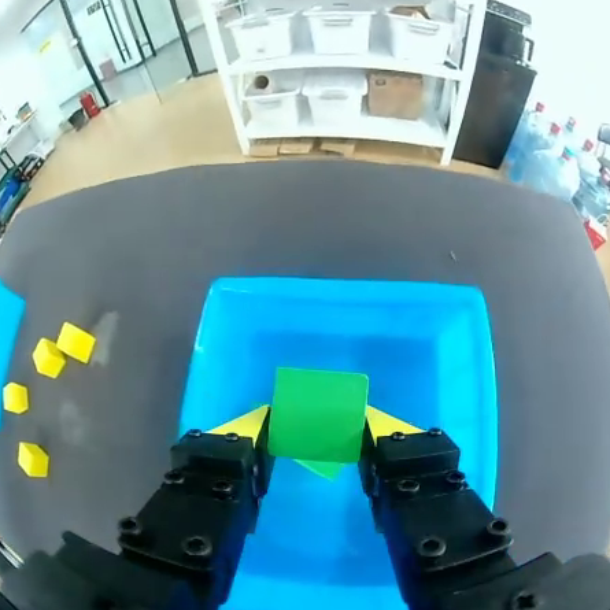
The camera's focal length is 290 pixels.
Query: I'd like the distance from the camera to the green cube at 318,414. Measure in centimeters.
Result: 10.1 centimeters
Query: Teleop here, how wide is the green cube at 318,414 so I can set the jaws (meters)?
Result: 0.034 meters
